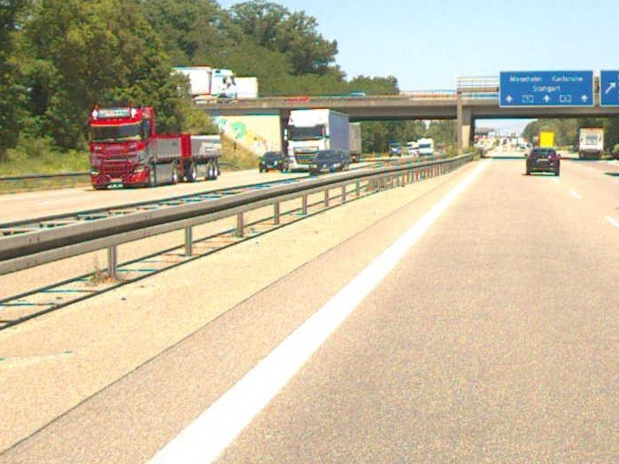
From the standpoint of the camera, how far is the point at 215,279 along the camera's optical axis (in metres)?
17.3

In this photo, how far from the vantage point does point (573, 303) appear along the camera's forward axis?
1428cm

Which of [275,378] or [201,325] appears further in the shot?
[201,325]

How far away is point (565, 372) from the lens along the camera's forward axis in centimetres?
997

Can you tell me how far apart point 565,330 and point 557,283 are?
14.2 ft

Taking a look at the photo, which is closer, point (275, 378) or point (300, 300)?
point (275, 378)

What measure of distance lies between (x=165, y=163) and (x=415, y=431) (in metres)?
62.4

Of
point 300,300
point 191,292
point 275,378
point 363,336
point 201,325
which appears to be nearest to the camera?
point 275,378

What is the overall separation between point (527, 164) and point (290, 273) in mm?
55841

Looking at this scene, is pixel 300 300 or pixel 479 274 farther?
pixel 479 274

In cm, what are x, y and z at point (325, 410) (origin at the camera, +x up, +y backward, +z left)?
(-101, -878, -10)

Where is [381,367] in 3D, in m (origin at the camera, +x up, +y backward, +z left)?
(-0.93, -10.46, -0.52)

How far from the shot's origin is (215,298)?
15.3 meters

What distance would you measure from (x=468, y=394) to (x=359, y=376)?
99 cm

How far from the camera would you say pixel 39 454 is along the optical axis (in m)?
7.75

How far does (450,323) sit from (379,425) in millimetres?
4659

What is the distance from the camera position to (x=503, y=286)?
1612 centimetres

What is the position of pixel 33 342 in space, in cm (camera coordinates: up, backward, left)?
(-83, -1214, 217)

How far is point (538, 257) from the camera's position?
20.6 m

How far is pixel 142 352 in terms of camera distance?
11360 mm

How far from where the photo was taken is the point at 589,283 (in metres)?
16.4

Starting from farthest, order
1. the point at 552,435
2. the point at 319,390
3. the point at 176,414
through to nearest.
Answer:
the point at 319,390
the point at 176,414
the point at 552,435

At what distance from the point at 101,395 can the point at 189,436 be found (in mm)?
1549
